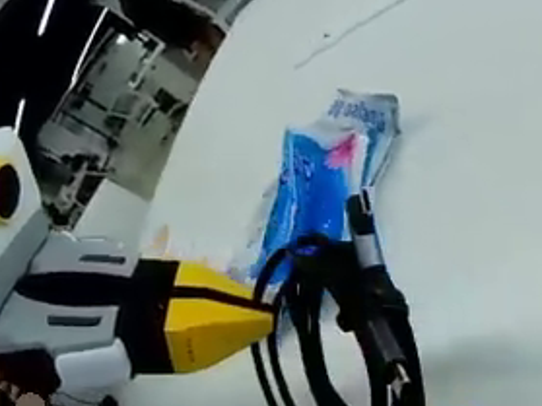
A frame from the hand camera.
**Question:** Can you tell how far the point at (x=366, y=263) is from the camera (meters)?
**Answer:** 0.127 metres.

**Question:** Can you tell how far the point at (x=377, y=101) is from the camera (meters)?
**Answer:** 0.300 metres.

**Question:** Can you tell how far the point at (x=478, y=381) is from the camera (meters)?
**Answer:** 0.167 metres.

